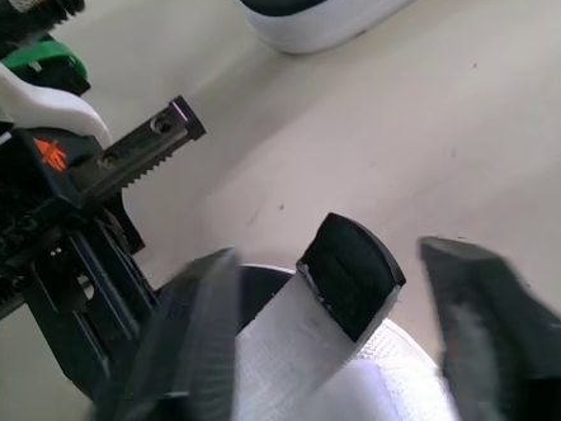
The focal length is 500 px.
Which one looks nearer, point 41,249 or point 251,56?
point 41,249

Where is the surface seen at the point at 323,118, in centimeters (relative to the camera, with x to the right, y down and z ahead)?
(1.6, -3.6, 19.2)

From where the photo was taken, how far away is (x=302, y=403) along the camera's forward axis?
11.7 cm

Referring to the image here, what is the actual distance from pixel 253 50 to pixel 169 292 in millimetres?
160

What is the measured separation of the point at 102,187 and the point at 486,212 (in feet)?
0.38

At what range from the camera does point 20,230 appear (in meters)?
0.14

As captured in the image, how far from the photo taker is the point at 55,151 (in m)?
0.15

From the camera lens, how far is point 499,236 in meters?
0.14

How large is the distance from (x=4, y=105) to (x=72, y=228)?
0.04m

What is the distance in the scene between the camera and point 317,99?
0.20m

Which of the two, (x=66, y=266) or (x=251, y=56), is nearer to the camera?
(x=66, y=266)

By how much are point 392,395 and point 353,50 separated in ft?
0.44

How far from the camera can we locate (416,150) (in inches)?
6.57

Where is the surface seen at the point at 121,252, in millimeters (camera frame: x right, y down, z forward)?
(-50, 13, 156)

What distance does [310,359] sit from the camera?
0.11m

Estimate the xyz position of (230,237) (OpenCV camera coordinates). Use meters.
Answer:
(-0.019, 0.010, 0.189)

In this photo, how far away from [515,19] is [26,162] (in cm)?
16.3

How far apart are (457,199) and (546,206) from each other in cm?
2.5

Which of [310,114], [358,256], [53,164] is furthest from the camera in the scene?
[310,114]

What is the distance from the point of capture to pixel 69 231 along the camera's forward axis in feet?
0.48

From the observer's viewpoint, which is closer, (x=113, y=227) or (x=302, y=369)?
(x=302, y=369)

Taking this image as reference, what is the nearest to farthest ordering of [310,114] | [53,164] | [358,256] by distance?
1. [358,256]
2. [53,164]
3. [310,114]

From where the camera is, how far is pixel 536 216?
0.14 m
